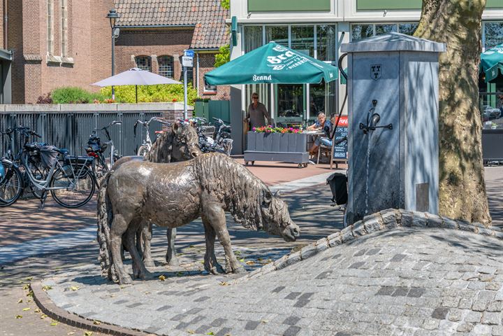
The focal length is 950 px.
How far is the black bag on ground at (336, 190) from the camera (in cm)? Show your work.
Edge pixels: (337, 172), (337, 205)
Real span: about 36.1 cm
Apparent span = 205 - 172 = 33 px
Depth = focal length * real span / apparent span = 950 * 36.1 / 33 = 1039.2 cm
